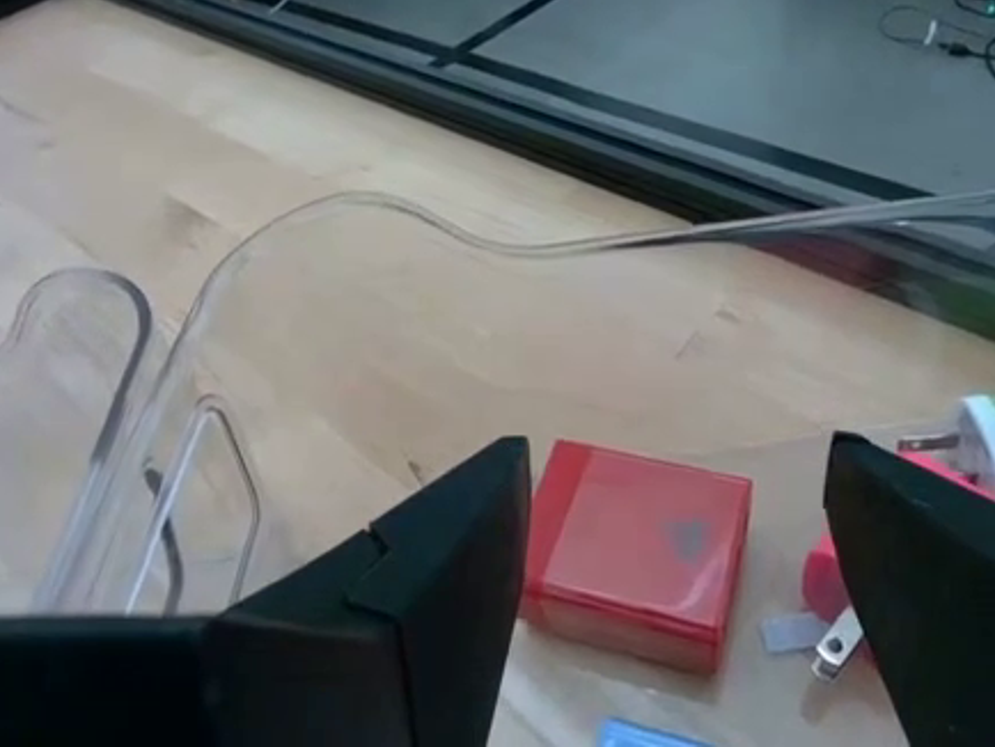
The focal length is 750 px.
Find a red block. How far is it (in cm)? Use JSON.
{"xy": [638, 519], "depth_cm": 19.0}
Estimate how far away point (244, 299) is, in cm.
30.8
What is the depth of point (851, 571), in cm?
9.6
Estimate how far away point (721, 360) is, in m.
0.26
